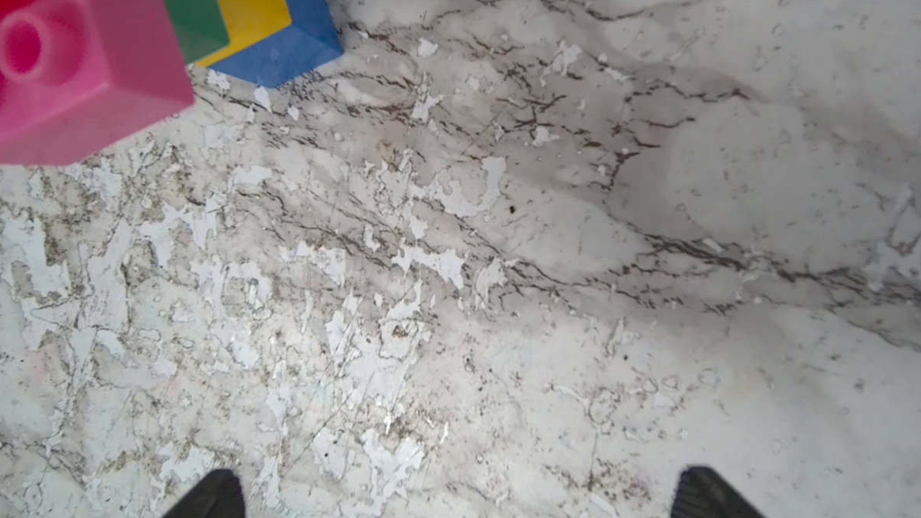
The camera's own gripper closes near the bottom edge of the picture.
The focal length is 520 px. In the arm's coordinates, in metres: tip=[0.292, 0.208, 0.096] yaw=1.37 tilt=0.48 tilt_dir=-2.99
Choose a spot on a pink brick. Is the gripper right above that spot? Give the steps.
Pink brick: at (63, 80)
Going straight down, the gripper lands at: (492, 359)
Gap right in the image ~ -0.050 m
Gap up in the image ~ 0.067 m
Image right, in the arm's axes = (cos(yaw), sin(yaw)) = (cos(1.37), sin(1.37)) = (0.199, 0.980)
Image up, in the arm's axes = (-sin(yaw), cos(yaw)) = (-0.980, 0.199)
Move = gap right * image right + gap up * image up = -0.050 * (0.199, 0.980) + 0.067 * (-0.980, 0.199) = (-0.076, -0.036) m
New position = tip + move = (0.292, 0.208) + (-0.076, -0.036) = (0.216, 0.172) m
Distance to move = sqrt((-0.076)**2 + (-0.036)**2) = 0.084 m
Lined up (within 0.02 m)? 0.084 >= 0.02, so no
